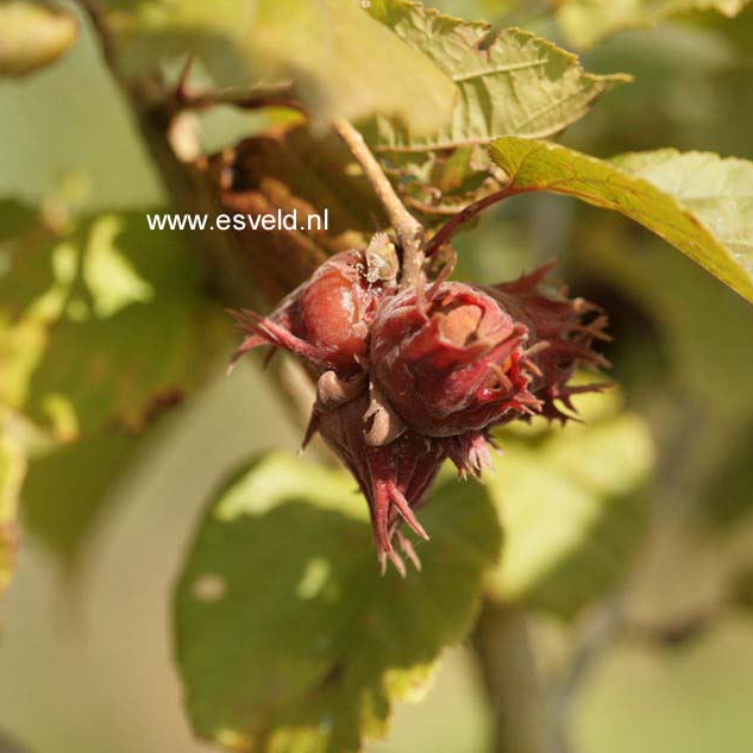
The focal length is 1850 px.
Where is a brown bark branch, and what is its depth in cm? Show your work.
Pixel: (387, 200)
Edges: (343, 118), (421, 270)
Apparent size = sqrt((421 - 343)**2 + (270 - 118)**2) = 171 px
Physical size ~ 2.6 cm
Distance = focal length * physical size / apparent size = 1850 * 2.6 / 171 = 28.1 cm
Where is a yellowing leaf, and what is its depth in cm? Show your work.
Pixel: (93, 355)
Edges: (62, 559), (117, 214)
Apparent size = sqrt((117 - 62)**2 + (559 - 214)**2) = 349 px
Physical size ~ 7.2 cm
Distance = focal length * physical size / apparent size = 1850 * 7.2 / 349 = 38.2 cm
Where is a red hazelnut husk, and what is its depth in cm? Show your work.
Pixel: (426, 370)
Edges: (233, 357), (600, 355)
Apparent size = sqrt((600 - 233)**2 + (357 - 355)**2) = 367 px
Physical size ~ 5.5 cm
Distance = focal length * physical size / apparent size = 1850 * 5.5 / 367 = 27.7 cm
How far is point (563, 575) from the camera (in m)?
0.394
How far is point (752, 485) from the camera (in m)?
0.528
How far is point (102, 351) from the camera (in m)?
0.381
